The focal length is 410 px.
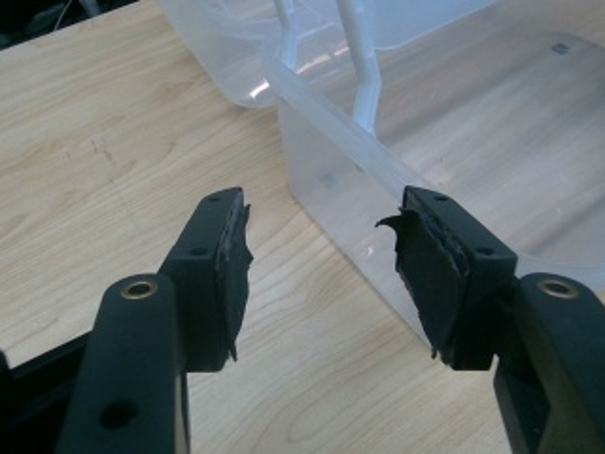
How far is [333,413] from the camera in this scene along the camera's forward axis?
20.0 cm

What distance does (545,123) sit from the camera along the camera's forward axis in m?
0.307

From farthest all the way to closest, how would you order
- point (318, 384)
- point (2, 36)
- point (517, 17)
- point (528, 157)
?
point (2, 36)
point (517, 17)
point (528, 157)
point (318, 384)

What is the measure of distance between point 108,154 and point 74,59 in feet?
0.502

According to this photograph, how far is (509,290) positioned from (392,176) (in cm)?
8.3

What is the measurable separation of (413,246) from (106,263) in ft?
0.714

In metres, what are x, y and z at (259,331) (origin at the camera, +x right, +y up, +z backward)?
(-0.024, -0.058, -0.226)

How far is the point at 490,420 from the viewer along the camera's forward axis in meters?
0.194

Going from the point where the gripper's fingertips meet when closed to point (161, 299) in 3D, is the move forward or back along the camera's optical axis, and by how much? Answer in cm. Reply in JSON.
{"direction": "back", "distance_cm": 4.4}

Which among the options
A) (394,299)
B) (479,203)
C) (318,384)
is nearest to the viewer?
(318,384)

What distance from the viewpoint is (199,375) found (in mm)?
213

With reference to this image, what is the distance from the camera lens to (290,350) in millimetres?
219

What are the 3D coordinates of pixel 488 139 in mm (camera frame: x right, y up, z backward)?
(135, 64, -301)

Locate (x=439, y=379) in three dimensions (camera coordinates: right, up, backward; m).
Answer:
(0.069, -0.076, -0.206)

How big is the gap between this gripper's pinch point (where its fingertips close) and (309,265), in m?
0.136

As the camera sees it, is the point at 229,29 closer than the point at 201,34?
Yes

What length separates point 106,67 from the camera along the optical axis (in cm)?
38.6

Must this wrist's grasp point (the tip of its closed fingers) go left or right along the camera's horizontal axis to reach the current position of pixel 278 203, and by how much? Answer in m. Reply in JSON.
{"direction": "left", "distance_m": 0.023}

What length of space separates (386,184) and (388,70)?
0.760ft

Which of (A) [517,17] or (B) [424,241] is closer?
(B) [424,241]

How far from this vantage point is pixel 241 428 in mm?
198

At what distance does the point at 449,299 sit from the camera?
8.4 cm

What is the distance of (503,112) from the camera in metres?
0.316

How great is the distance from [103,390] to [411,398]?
18.1cm

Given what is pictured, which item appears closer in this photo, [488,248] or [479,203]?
[488,248]

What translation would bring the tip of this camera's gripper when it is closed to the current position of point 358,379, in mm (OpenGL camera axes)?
(21, -70, -95)

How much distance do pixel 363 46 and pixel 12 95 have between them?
0.362 metres
